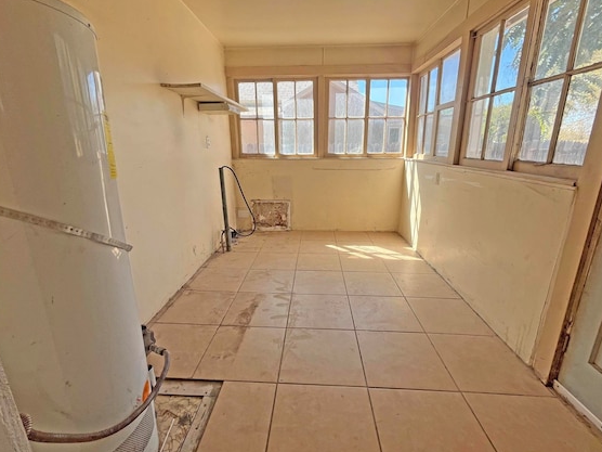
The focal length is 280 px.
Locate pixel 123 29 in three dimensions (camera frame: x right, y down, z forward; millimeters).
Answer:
(-1083, -1198, 1703)

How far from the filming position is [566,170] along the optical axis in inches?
58.6

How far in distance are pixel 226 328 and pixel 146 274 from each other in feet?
2.23

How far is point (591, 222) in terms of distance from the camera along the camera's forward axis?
1.28 metres

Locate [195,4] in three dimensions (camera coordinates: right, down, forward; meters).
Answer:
(-0.95, -1.99, 2.52)

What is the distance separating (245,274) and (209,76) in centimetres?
224

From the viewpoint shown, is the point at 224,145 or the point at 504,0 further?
the point at 224,145

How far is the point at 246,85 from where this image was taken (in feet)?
12.7

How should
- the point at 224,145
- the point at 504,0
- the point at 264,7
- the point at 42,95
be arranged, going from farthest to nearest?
the point at 224,145 → the point at 264,7 → the point at 504,0 → the point at 42,95

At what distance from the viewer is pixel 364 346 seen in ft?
5.89

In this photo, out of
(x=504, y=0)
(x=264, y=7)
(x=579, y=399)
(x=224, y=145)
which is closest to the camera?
(x=579, y=399)

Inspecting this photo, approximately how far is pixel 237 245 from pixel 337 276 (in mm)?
1498

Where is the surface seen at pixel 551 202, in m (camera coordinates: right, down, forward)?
(1.29, -0.12, 1.47)

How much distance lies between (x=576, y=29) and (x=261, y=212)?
353 cm

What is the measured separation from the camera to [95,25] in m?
1.47

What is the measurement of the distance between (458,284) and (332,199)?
6.97 feet

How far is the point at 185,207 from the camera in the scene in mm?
2606

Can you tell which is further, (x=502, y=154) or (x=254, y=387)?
(x=502, y=154)

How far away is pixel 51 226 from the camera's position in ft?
2.34

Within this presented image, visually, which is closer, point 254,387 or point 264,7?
point 254,387

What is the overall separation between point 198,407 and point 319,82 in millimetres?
3738

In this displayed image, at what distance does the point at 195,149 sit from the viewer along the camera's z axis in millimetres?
2791

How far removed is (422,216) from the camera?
3.24m
